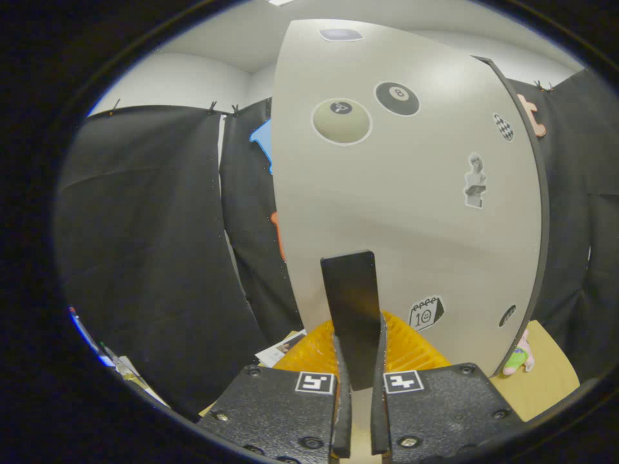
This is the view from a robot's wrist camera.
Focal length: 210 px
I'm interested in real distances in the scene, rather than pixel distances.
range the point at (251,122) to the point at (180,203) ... 22 inches
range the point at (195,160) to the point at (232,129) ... 11 inches
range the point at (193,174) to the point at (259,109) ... 19 inches
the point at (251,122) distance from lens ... 36 inches
